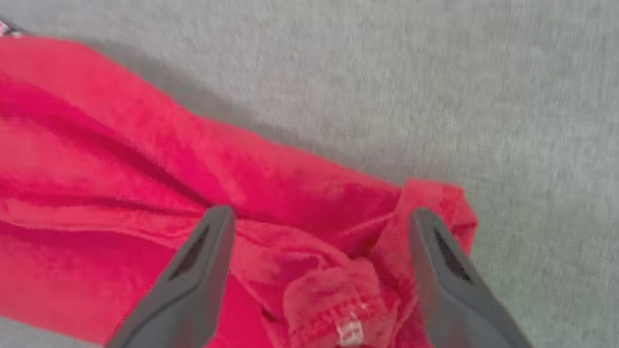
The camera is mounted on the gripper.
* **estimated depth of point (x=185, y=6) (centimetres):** 18.5
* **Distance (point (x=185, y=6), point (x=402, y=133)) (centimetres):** 10.7
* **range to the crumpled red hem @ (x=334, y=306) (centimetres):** 12.2
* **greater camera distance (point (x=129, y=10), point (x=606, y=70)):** point (x=129, y=10)
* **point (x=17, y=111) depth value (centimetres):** 16.8
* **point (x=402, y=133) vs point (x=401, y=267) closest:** point (x=401, y=267)
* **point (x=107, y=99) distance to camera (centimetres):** 15.7
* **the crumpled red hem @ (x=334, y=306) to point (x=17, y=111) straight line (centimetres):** 14.2
